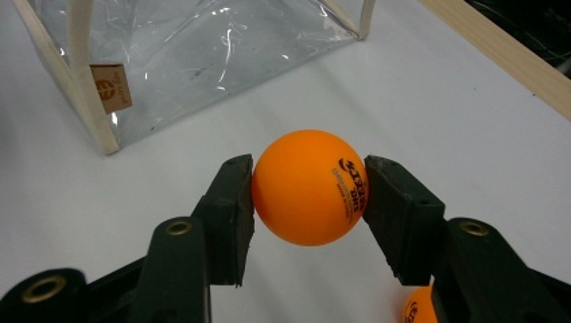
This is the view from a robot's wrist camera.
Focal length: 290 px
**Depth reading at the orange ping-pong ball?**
7.3 cm.

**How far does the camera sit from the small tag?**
17.7 cm.

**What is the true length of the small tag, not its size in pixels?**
2.9 cm.

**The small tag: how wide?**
1.7 cm.

